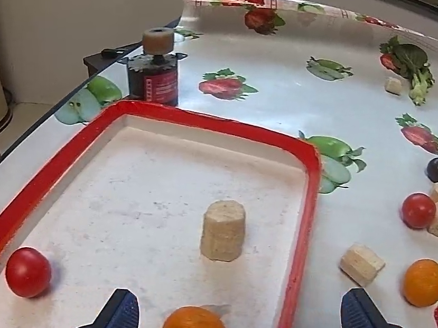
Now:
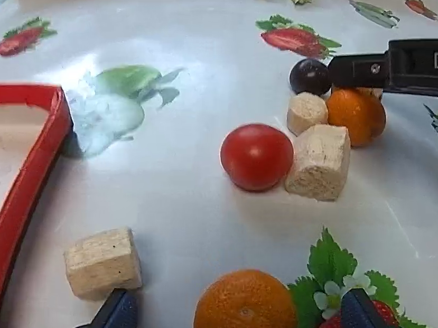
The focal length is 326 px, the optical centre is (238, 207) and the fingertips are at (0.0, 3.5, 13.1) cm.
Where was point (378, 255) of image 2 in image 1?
out of view
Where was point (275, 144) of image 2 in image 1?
[430, 205]
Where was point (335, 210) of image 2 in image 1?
out of view
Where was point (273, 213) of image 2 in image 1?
[425, 242]
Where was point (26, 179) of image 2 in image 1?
[314, 199]
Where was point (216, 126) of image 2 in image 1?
[391, 189]
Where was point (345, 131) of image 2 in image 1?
out of view
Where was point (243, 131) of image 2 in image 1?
[415, 196]
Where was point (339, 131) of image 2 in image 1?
out of view
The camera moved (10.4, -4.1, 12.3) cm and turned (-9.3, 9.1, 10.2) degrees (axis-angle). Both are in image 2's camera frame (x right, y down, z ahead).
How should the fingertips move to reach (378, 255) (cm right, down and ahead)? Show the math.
In image 1: out of view, so can't triangulate
Depth ≈ 14.6 cm
Right of the camera ≈ 6.7 cm
Down from the camera ≈ 2.4 cm
From the fingertips = (right, down, depth) − fingertips = (6.7, 2.4, 14.6) − (0.0, 3.5, 13.1) = (6.7, -1.1, 1.5) cm
Between the fingers? no
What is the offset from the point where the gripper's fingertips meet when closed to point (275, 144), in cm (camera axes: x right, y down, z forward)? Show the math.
In image 1: (430, 205)
Lens distortion: too large to triangulate
Depth ≈ 14.3 cm
Right of the camera = (x − centre x) × depth / focal length = (275 − 238) × 14.3 / 326 = 1.6 cm
Down from the camera = (y − centre y) × depth / focal length = (144 − 207) × 14.3 / 326 = -2.8 cm
From the fingertips = (right, down, depth) − fingertips = (1.6, -2.8, 14.3) − (0.0, 3.5, 13.1) = (1.6, -6.3, 1.2) cm
Between the fingers? no
